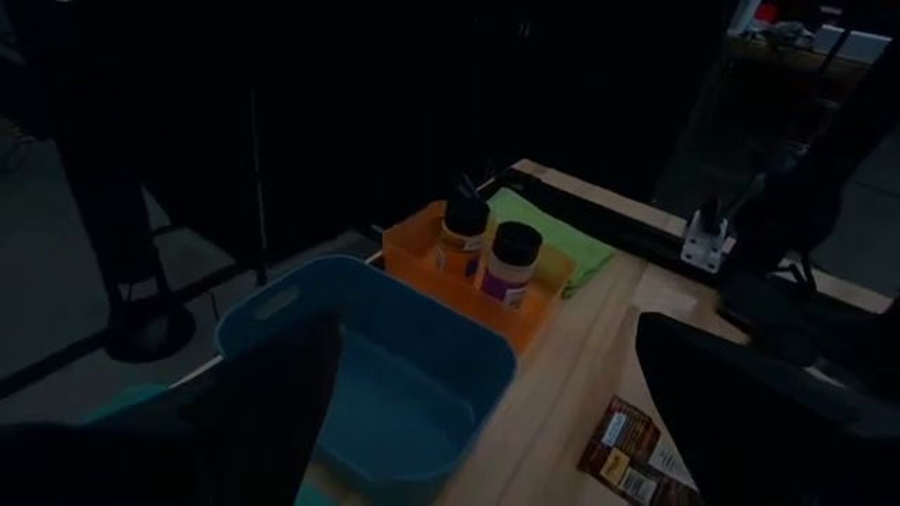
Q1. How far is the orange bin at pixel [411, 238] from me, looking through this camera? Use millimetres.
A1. About 522 millimetres.

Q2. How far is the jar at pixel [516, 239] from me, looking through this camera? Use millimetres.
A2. About 435 millimetres.

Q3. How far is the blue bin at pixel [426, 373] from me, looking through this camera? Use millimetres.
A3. About 420 millimetres.

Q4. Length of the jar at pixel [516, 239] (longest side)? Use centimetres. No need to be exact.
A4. That's around 8 centimetres.

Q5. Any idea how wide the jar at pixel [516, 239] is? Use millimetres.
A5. Best guess: 45 millimetres.

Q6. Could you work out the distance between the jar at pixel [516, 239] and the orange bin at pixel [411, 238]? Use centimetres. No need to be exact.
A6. Looks like 14 centimetres.

